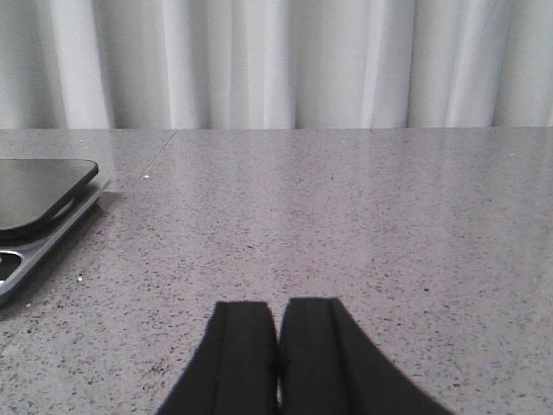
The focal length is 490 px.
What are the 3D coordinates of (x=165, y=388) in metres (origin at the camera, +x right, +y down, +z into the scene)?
(-0.054, 0.087, 0.236)

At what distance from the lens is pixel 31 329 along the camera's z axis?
276mm

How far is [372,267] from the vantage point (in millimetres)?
342

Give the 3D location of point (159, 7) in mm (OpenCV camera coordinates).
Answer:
(-160, -272, 662)

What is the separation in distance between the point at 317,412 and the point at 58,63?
28.81 inches

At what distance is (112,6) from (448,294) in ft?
1.933

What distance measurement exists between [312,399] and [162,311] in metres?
0.228

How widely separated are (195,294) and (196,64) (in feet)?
1.517

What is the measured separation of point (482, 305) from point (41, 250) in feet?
0.926

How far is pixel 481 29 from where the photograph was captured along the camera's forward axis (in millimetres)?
667

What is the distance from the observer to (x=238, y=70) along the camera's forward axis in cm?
70.5

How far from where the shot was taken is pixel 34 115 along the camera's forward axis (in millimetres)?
721

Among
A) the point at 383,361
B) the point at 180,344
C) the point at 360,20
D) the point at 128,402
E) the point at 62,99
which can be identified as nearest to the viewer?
the point at 383,361

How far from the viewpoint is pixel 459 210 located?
1.423 feet

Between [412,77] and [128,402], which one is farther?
[412,77]

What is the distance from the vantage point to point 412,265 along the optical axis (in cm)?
34.6

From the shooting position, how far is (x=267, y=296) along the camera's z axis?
0.308 metres

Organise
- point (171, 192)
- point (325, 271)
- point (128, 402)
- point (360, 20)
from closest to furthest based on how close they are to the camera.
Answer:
point (128, 402) < point (325, 271) < point (171, 192) < point (360, 20)

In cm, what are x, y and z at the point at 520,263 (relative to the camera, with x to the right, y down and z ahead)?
(17.2, 3.9, 35.0)

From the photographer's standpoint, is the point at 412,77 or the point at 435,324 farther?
the point at 412,77

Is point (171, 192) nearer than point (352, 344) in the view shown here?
No

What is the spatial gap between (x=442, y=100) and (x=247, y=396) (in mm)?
710

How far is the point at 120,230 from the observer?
394 millimetres
